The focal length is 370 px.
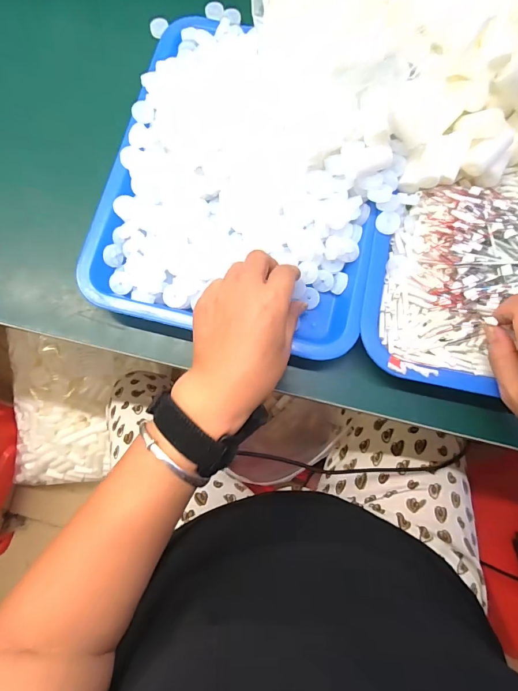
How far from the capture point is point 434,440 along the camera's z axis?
485 mm

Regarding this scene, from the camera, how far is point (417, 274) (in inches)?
13.45

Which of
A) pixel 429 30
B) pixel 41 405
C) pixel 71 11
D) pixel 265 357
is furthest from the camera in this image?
pixel 41 405

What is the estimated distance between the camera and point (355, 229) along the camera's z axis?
351mm

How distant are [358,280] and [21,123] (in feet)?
1.433

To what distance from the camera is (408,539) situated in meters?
0.419

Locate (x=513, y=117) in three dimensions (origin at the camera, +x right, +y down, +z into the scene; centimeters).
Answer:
(23.5, -21.0, 34.4)

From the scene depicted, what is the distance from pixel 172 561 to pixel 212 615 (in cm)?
12.5

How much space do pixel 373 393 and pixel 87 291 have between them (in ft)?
0.977

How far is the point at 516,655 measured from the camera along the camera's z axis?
54.6cm

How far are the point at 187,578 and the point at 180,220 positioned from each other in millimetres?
337

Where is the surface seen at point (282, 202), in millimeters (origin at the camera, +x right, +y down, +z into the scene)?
(22, -133, 349)

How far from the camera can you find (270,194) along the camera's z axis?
0.353 metres

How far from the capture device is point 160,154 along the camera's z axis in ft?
1.181

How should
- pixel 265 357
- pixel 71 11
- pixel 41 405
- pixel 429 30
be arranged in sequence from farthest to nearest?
pixel 41 405 → pixel 71 11 → pixel 429 30 → pixel 265 357

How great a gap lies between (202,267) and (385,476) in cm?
34.7

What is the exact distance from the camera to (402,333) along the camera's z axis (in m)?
0.341

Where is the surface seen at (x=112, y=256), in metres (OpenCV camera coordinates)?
(-0.139, -0.084, 0.356)

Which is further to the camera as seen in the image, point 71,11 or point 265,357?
point 71,11

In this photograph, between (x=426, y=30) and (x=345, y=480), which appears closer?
(x=426, y=30)

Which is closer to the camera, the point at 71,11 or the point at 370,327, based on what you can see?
the point at 370,327

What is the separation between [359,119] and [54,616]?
16.92 inches

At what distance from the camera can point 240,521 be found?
43.7 centimetres
